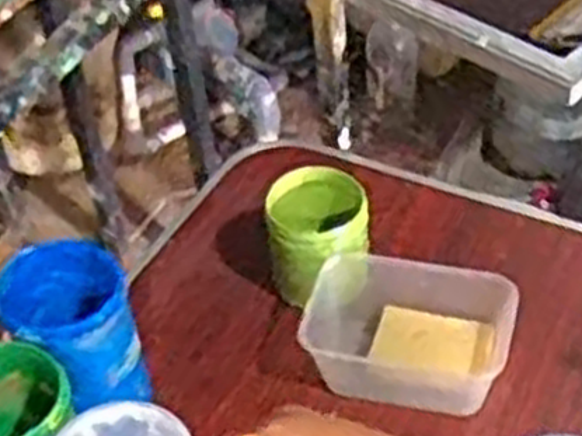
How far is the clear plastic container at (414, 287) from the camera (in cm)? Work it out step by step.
Edges: (301, 315), (509, 351)
True size ≈ 18.1 cm
Size in the image = sqrt((509 - 301)^2 + (351 - 315)^2) = 211 px
Focal length ≈ 1070 px
Distance from the camera = focal length * true size / size in the image = 1070 * 18.1 / 211 = 91.8 cm
